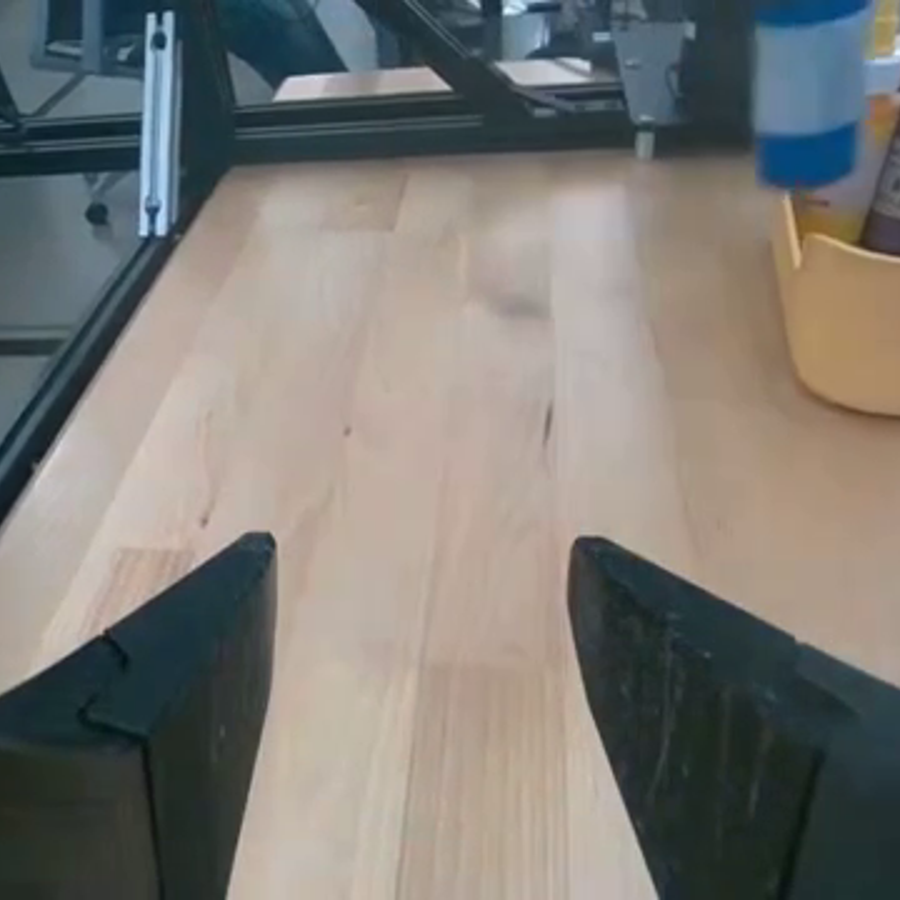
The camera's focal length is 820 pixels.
Prompt: How much must you move, and which ways, to put your fingers on the round blue-capped food coloring bottle @ (808,103) (mm)? A rough figure will do.
Response: 144 mm right, 69 mm up and 203 mm forward.

